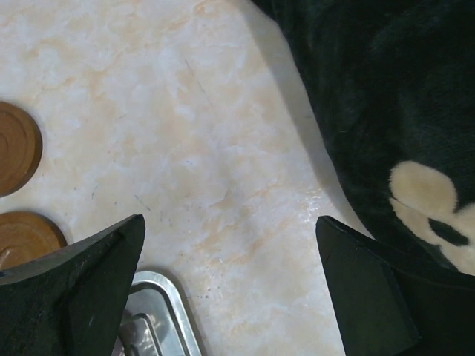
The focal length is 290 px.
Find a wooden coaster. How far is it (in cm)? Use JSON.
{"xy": [20, 135], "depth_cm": 31.6}
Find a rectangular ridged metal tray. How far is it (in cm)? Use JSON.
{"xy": [156, 326], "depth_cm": 29.2}
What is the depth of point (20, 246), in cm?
30.0
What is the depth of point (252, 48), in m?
0.327
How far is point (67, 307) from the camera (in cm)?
8.1
